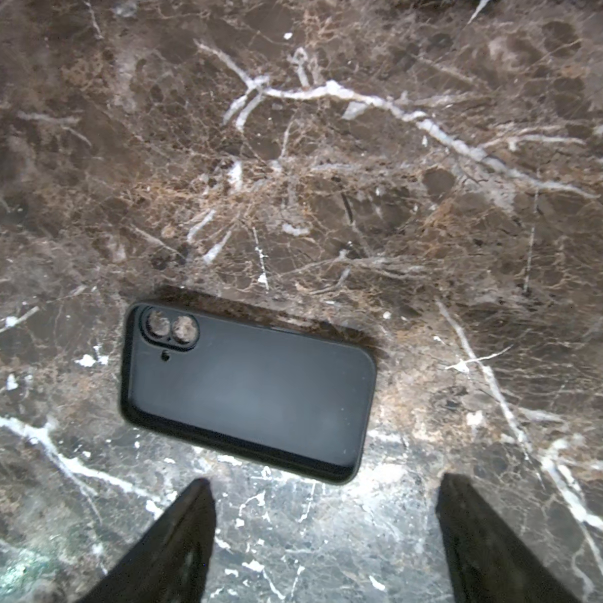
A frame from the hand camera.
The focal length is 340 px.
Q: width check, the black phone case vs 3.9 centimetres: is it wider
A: yes
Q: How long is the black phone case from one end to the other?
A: 15.3 centimetres
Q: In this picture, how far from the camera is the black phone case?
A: 19.8 centimetres
